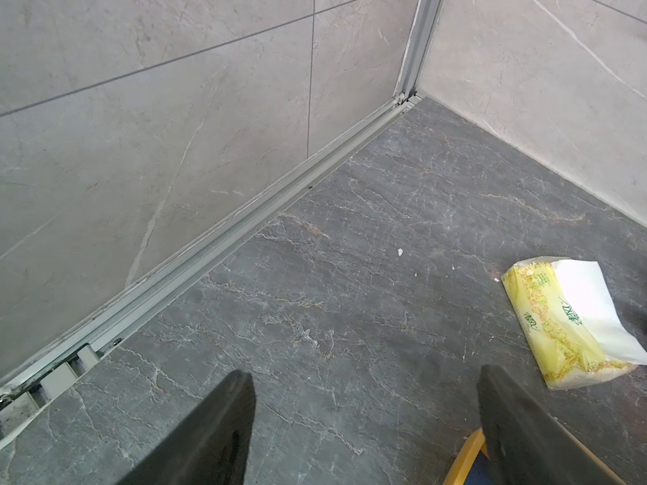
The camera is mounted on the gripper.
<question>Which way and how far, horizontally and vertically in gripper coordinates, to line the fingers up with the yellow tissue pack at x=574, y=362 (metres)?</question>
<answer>0.211 meters to the right, 0.185 meters down</answer>
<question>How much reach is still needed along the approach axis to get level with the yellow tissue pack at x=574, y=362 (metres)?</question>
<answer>0.157 meters</answer>
